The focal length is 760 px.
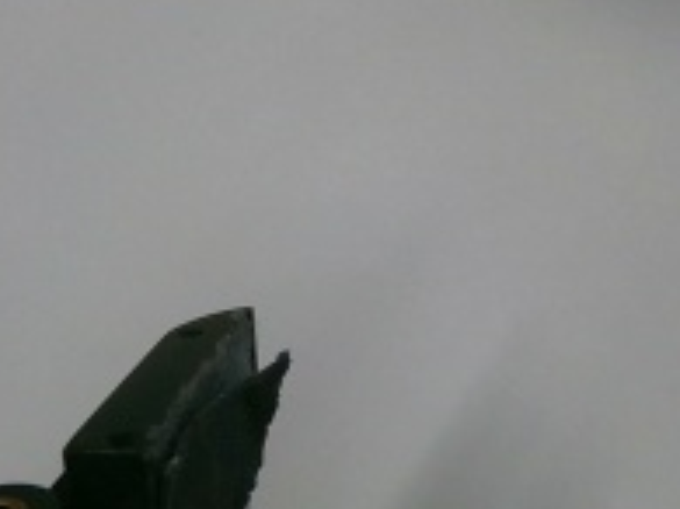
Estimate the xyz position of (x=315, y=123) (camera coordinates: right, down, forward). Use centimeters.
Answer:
(-0.8, -4.5, 27.0)

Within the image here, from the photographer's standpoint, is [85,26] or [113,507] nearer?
[113,507]

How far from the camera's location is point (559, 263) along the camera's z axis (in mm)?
233

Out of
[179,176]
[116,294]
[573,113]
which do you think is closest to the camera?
[116,294]

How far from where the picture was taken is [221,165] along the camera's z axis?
0.844 ft

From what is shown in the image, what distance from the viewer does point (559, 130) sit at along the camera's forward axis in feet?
0.887

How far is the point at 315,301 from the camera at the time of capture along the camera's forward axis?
8.78 inches

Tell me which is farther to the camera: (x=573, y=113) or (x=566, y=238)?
(x=573, y=113)

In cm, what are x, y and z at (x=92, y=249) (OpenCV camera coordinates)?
(-7.3, -0.1, 23.5)

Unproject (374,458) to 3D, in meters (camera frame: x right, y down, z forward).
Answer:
(0.009, 0.053, 0.193)

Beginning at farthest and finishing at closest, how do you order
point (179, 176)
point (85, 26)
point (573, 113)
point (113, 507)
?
point (85, 26)
point (573, 113)
point (179, 176)
point (113, 507)

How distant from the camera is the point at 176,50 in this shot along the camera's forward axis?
29.3cm

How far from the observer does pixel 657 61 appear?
0.972 ft

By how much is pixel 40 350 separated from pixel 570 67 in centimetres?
21.2

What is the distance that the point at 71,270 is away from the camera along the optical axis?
0.230 meters

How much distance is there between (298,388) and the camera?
20.6cm

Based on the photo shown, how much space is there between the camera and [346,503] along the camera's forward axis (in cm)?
18.5

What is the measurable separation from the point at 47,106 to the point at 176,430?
0.738 ft

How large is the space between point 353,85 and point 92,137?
92 millimetres

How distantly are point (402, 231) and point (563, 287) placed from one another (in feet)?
0.174

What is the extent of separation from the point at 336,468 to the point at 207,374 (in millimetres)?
114

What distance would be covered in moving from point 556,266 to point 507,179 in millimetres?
38
